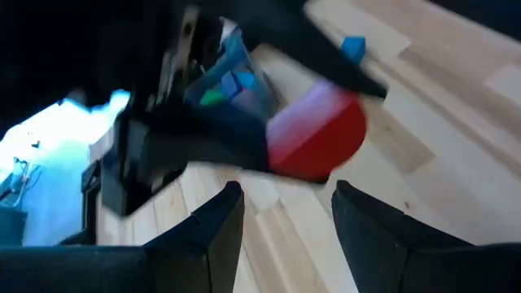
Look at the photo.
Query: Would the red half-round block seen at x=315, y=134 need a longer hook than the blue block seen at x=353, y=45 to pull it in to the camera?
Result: no
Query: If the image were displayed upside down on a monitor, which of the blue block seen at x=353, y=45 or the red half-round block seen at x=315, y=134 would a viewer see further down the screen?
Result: the blue block
